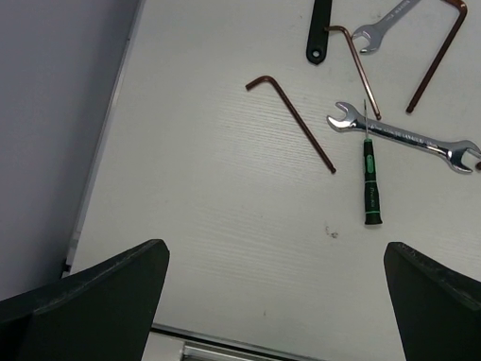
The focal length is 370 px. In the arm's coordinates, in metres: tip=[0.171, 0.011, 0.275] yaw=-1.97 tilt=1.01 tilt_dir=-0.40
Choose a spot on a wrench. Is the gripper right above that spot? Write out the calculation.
Wrench: at (405, 136)
Spot straight below the gripper: (283, 250)
Offset right in the image ≈ 0.141 m
Offset up in the image ≈ 0.132 m
Image right, in the arm's axes = (cos(yaw), sin(yaw)) = (cos(-1.97), sin(-1.97)) = (-0.389, -0.921)
Image up, in the arm's axes = (-sin(yaw), cos(yaw)) = (0.921, -0.389)
Move = offset right × image right + offset up × image up = 0.141 × (-0.389, -0.921) + 0.132 × (0.921, -0.389) = (0.067, -0.181) m
New position = tip + move = (0.171, 0.011) + (0.067, -0.181) = (0.238, -0.170) m
Length of the move = √(0.067² + (-0.181)²) = 0.193 m
Lined up (within 0.02 m)? 0.193 ≥ 0.02, so no
